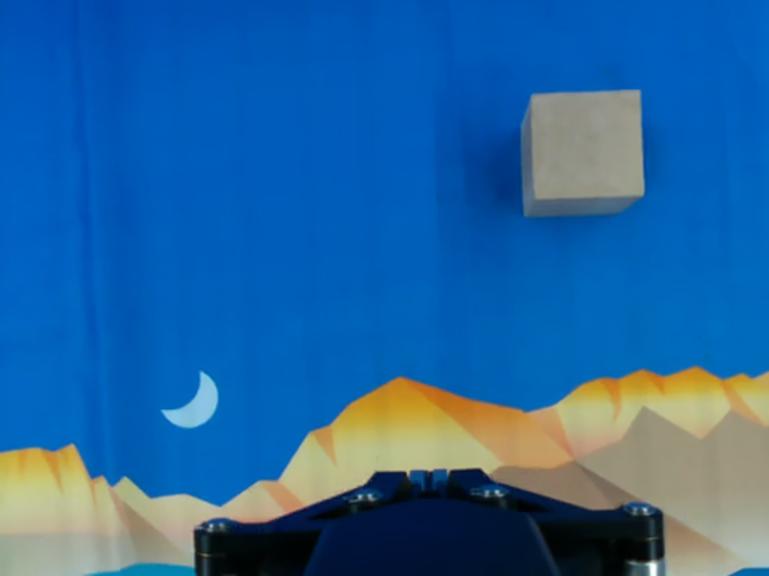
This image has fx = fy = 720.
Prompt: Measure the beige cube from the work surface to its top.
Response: ~2.3 inches.

